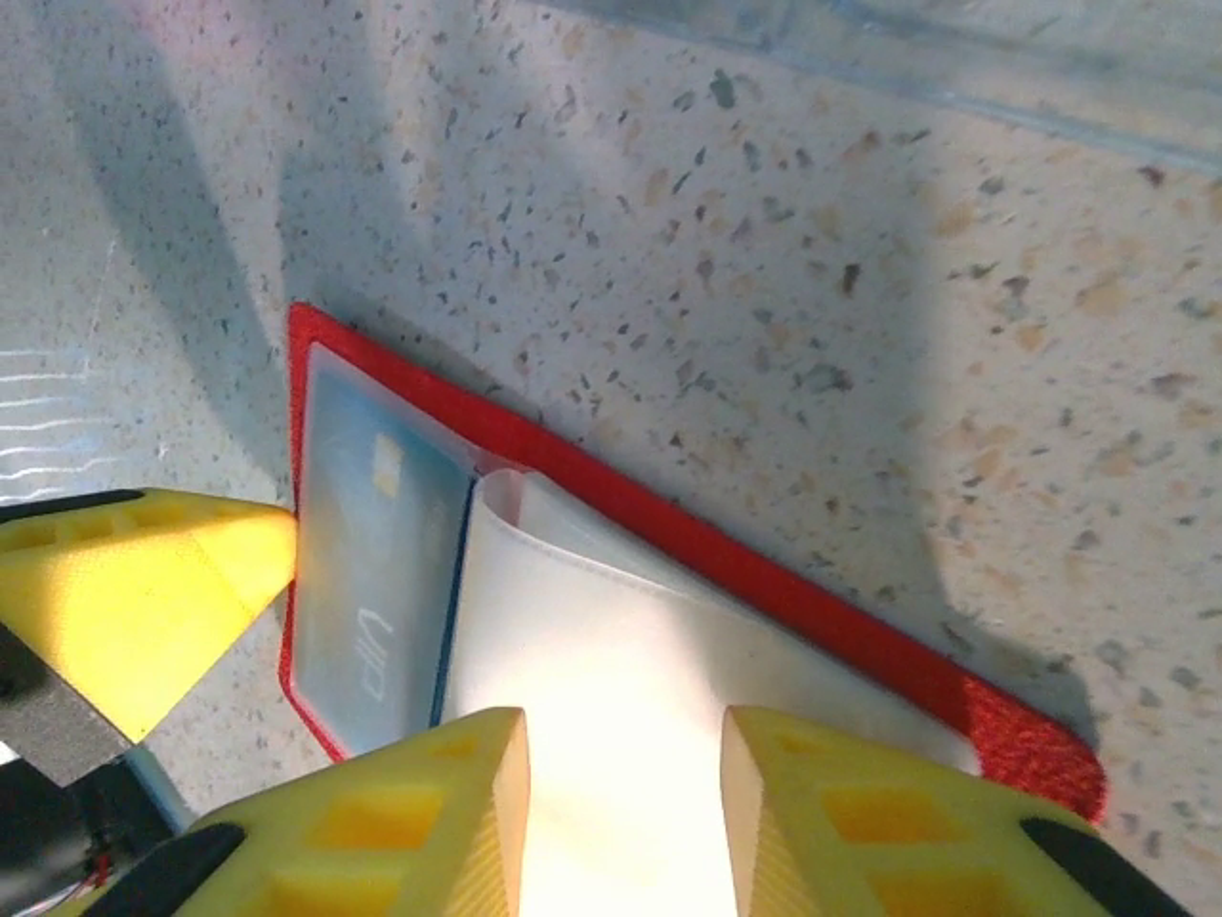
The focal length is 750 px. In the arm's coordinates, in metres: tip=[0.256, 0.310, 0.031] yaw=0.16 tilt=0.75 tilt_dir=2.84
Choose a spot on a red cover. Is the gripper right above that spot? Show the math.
Red cover: pixel (1028, 753)
Going straight down, the gripper lands at: (692, 701)
Gap right in the image: about 0.041 m
Gap up in the image: about 0.004 m
Image right, in the arm's axes = (cos(yaw), sin(yaw)) = (cos(0.16), sin(0.16)) = (0.987, 0.159)
Image up, in the arm's axes = (-sin(yaw), cos(yaw)) = (-0.159, 0.987)
Move = gap right * image right + gap up * image up = 0.041 * (0.987, 0.159) + 0.004 * (-0.159, 0.987) = (0.040, 0.010) m
Goal = tip + move = (0.256, 0.310) + (0.040, 0.010) = (0.296, 0.320) m
Distance to move = sqrt(0.040^2 + 0.010^2) = 0.041 m
Lined up (within 0.02 m)? 0.041 >= 0.02, so no
